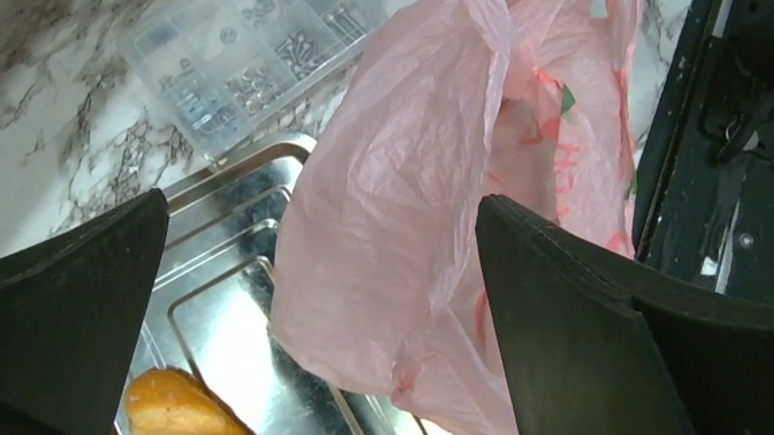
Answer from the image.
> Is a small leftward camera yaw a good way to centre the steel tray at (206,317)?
yes
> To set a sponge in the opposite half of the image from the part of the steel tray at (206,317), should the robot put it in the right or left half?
right
